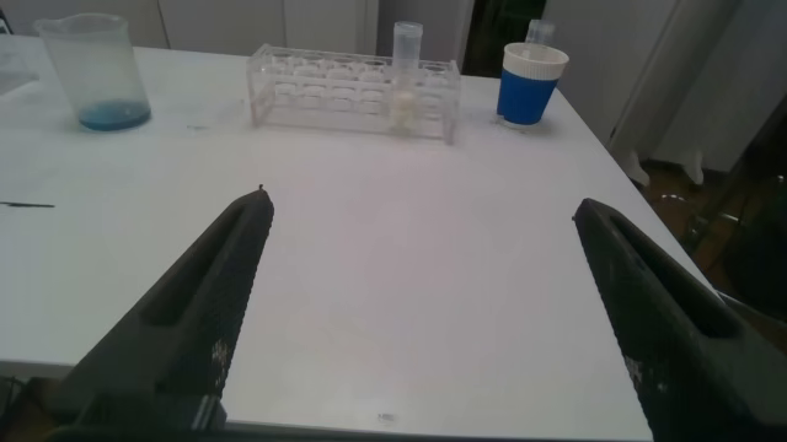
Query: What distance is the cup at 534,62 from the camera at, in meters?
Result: That's 0.457 m.
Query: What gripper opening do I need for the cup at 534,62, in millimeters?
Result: I'd estimate 64 mm.
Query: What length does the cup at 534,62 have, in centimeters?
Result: 9.8 cm, roughly.
